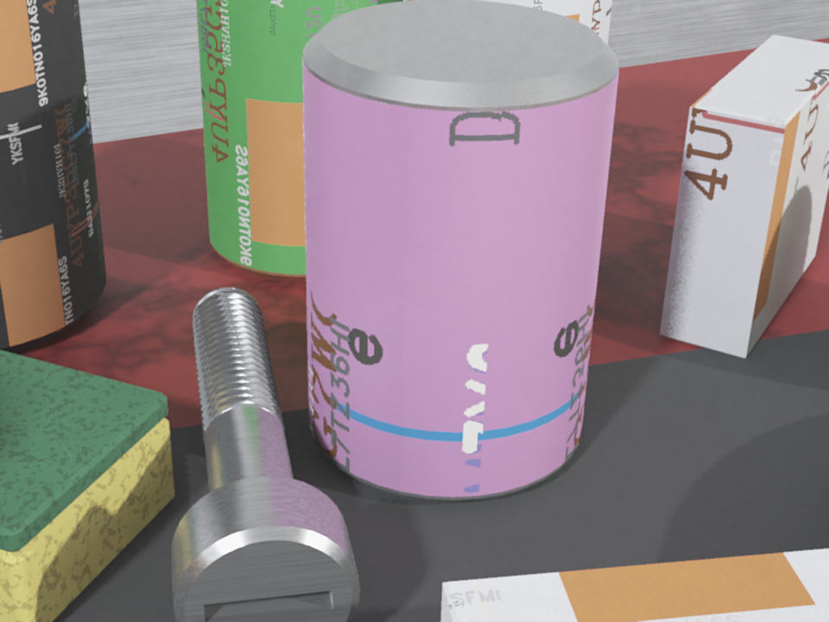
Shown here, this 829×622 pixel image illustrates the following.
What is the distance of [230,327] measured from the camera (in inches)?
13.49

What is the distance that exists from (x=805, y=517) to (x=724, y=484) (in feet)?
0.073

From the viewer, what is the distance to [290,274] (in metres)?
0.423

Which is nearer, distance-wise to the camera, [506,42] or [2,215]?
[506,42]

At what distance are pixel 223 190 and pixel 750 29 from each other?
605 mm

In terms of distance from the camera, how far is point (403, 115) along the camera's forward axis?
0.273m

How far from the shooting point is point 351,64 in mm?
281

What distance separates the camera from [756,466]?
342mm

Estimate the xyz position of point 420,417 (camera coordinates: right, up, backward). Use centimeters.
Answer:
(0.1, -2.6, -30.8)

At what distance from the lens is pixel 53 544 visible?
274 millimetres

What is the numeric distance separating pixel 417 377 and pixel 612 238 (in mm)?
182

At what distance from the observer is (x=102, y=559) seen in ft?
0.966

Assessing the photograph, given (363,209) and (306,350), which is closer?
(363,209)

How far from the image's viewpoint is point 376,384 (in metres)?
0.308

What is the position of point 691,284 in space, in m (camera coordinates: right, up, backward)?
(0.084, 0.008, -0.389)

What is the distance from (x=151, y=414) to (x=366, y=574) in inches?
2.47

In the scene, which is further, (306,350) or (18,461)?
(306,350)

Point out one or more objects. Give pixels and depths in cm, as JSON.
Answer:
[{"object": "can", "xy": [452, 241], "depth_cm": 28.5}]
